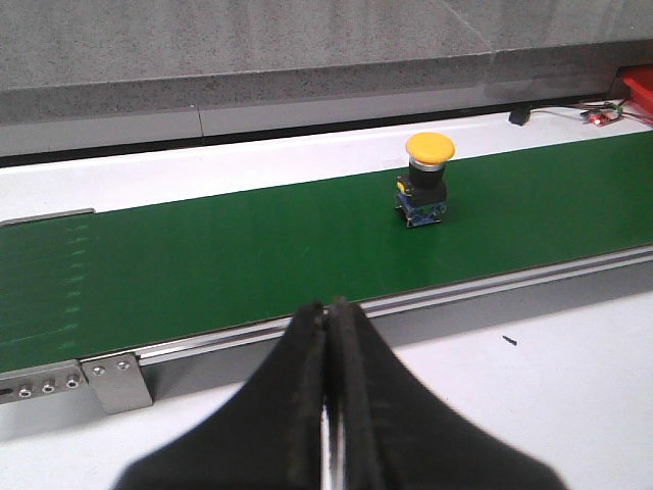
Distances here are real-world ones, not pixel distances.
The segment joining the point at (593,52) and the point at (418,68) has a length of 9.7 inches.
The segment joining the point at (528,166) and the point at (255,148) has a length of 12.6 inches.
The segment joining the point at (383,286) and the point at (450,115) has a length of 15.9 inches.
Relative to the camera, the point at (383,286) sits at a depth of 14.9 inches.
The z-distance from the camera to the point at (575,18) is 28.6 inches.
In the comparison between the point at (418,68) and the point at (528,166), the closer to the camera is the point at (528,166).
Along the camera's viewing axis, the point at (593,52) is 26.3 inches out.
